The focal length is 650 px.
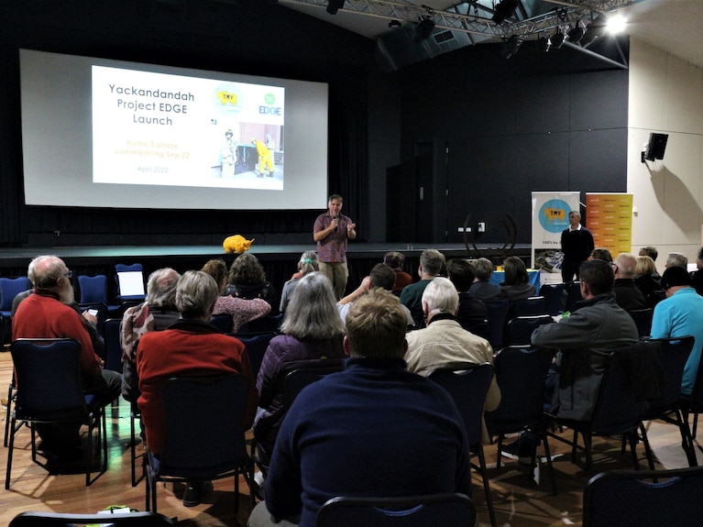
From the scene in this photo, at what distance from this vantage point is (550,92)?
1187cm

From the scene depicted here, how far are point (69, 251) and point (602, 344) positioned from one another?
7654 millimetres

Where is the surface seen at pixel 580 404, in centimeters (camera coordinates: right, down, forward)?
(112, 69, 320)

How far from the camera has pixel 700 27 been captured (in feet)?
33.5

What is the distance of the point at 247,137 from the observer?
10.9 m

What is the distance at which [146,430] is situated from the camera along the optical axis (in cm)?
276

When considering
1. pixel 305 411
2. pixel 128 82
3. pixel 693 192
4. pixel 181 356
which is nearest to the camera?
pixel 305 411

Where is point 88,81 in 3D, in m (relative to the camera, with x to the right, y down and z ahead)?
(-3.85, -2.67, 9.58)

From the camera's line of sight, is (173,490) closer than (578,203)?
Yes

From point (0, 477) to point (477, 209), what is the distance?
1022 cm

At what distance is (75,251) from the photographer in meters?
8.90

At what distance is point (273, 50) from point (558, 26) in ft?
15.8

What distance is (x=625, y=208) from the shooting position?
417 inches

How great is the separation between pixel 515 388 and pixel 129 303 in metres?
3.64

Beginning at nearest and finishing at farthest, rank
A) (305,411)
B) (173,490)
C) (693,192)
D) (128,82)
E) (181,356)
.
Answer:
1. (305,411)
2. (181,356)
3. (173,490)
4. (128,82)
5. (693,192)

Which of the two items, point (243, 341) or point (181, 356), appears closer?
point (181, 356)

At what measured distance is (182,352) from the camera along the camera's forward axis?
2.67 metres

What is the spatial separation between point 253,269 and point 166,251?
5.04 meters

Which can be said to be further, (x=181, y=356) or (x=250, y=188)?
(x=250, y=188)

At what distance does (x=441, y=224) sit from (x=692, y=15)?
5411mm

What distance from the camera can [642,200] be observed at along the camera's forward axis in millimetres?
11355

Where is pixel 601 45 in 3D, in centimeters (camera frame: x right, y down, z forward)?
(434, -379, 1135)

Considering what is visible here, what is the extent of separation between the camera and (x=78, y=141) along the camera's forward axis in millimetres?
9568
